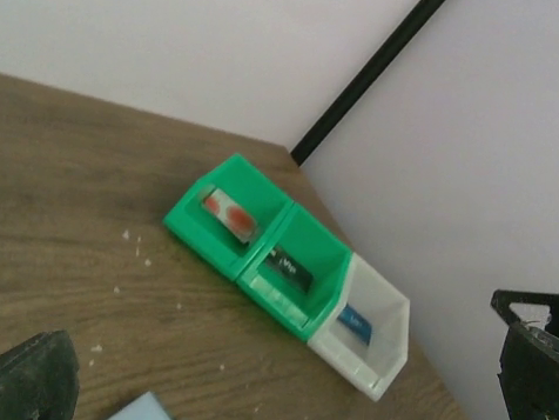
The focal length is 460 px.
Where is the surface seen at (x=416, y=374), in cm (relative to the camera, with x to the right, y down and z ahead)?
(22.2, 26.6, 75.3)

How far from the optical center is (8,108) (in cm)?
59.4

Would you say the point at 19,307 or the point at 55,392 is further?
the point at 19,307

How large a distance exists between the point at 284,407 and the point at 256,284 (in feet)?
0.488

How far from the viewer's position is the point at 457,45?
0.877m

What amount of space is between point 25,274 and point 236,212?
335mm

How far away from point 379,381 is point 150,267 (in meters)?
0.328

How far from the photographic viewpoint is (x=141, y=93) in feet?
2.562

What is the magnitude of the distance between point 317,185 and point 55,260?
689 millimetres

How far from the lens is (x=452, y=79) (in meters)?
0.878

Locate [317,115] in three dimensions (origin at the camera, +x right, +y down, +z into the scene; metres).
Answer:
(0.089, -0.218, 1.060)

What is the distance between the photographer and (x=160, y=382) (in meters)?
0.463

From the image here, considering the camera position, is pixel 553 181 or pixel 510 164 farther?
pixel 510 164

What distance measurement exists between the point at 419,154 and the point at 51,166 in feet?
2.177

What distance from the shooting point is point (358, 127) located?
1.018 meters

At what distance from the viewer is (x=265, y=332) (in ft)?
1.982

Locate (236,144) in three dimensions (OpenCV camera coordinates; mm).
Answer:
(-87, -134, 930)

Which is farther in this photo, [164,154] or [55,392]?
[164,154]

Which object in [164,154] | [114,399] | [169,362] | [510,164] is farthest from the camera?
[510,164]

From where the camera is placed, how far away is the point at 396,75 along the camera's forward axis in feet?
3.168

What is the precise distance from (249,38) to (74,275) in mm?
509

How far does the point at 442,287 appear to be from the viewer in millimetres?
860

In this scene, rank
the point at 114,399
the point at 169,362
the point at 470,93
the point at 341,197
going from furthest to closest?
the point at 341,197 → the point at 470,93 → the point at 169,362 → the point at 114,399
